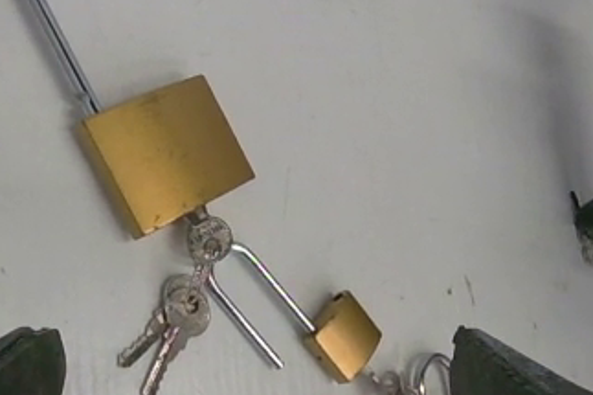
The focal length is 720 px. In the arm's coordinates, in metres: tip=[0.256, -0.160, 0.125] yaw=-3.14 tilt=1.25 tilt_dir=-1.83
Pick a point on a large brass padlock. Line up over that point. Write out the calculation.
Large brass padlock: pixel (164, 149)
Spot straight below the gripper: (52, 385)
Error right in the image ≈ 0.026 m
Error up in the image ≈ 0.083 m
Image right, in the arm's axes = (cos(yaw), sin(yaw)) = (cos(-3.14), sin(-3.14)) = (-1.000, -0.002)
Image up, in the arm's axes = (-sin(yaw), cos(yaw)) = (0.002, -1.000)
Move = error right · image right + error up · image up = 0.026 · (-1.000, -0.002) + 0.083 · (0.002, -1.000) = (-0.026, -0.083) m
Goal = tip + move = (0.256, -0.160) + (-0.026, -0.083) = (0.230, -0.243) m
Length of the move = √((-0.026)² + (-0.083)²) = 0.087 m
Lined up before the move (within 0.02 m)? 0.087 ≥ 0.02, so no
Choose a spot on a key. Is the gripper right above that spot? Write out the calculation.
Key: pixel (184, 304)
Spot straight below the gripper: (52, 385)
Error right in the image ≈ 0.046 m
Error up in the image ≈ 0.033 m
Image right, in the arm's axes = (cos(yaw), sin(yaw)) = (cos(-3.14), sin(-3.14)) = (-1.000, -0.002)
Image up, in the arm's axes = (-sin(yaw), cos(yaw)) = (0.002, -1.000)
Move = error right · image right + error up · image up = 0.046 · (-1.000, -0.002) + 0.033 · (0.002, -1.000) = (-0.046, -0.033) m
Goal = tip + move = (0.256, -0.160) + (-0.046, -0.033) = (0.210, -0.193) m
Length of the move = √((-0.046)² + (-0.033)²) = 0.057 m
Lined up (within 0.02 m)? 0.057 ≥ 0.02, so no
